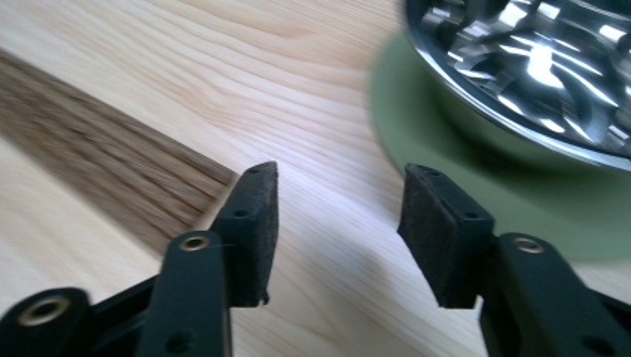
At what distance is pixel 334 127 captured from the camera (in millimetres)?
157

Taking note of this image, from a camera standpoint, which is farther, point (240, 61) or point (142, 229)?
point (240, 61)

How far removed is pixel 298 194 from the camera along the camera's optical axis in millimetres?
140

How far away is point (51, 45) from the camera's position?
0.191 m

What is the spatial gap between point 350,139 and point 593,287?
4.34 inches

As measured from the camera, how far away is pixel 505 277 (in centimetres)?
6.2

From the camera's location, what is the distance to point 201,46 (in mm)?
188

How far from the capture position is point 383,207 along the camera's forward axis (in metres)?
0.136

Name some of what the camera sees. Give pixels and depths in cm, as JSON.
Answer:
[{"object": "mat", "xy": [95, 165], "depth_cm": 14.8}, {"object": "bowl", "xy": [537, 67], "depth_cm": 15.1}]

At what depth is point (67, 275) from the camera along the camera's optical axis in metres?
0.124

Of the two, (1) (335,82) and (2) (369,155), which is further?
(1) (335,82)

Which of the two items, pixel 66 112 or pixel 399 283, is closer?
pixel 399 283

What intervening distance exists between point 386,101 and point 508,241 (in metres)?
0.106

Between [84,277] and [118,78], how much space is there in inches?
4.30

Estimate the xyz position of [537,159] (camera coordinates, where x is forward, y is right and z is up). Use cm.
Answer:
(12.2, 8.5, 0.7)

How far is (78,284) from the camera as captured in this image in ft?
0.401

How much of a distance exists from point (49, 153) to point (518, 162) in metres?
0.212

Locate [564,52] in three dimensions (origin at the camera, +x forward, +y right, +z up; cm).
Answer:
(15.4, 12.0, 6.0)
